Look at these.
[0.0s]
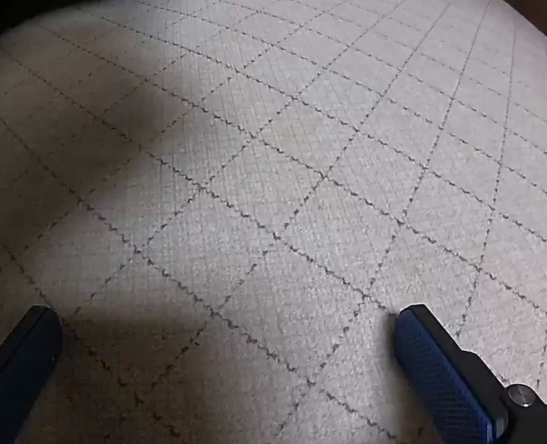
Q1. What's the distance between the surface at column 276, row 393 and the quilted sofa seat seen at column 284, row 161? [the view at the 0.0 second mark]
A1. 9.4 cm

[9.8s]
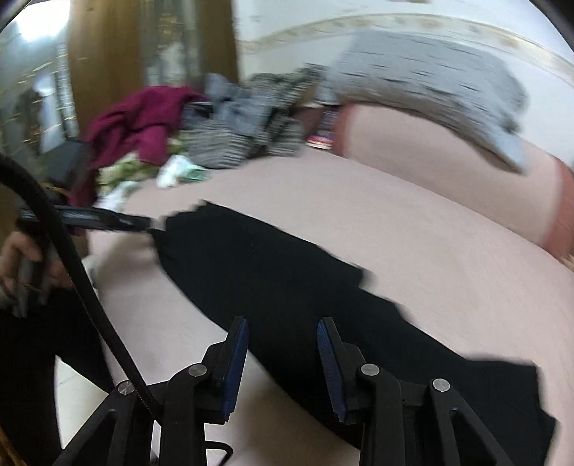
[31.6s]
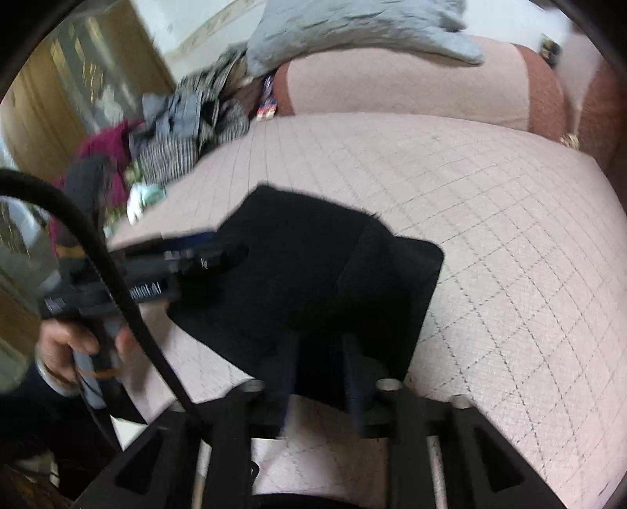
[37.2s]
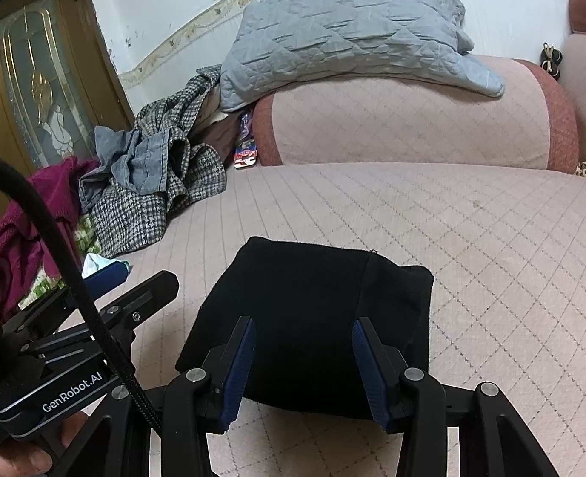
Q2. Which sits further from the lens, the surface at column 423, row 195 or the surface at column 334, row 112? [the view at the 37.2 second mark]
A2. The surface at column 334, row 112

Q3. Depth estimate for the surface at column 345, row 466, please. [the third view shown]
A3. 12.1 cm

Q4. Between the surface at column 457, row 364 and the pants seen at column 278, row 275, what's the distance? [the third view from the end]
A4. 22.5 cm

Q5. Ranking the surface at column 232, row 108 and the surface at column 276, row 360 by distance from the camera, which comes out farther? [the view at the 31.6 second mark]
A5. The surface at column 232, row 108

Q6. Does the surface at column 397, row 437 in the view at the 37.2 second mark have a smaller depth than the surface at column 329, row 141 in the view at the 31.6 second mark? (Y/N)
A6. Y

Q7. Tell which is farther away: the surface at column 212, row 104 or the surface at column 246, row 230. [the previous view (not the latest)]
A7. The surface at column 212, row 104

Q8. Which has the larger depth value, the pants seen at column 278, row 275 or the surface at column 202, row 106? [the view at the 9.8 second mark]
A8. The surface at column 202, row 106

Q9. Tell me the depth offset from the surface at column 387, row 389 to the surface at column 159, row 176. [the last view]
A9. 43.0 cm

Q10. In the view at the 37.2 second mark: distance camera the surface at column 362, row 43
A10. 38.9 cm

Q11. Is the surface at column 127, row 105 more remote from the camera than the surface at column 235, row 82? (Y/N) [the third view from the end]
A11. N

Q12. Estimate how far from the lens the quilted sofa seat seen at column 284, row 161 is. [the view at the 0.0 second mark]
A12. 16.5 cm

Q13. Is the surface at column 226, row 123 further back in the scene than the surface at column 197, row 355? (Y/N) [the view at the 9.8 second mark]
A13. Y

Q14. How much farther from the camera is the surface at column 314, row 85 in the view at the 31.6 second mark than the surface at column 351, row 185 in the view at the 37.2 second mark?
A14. 6.7 cm

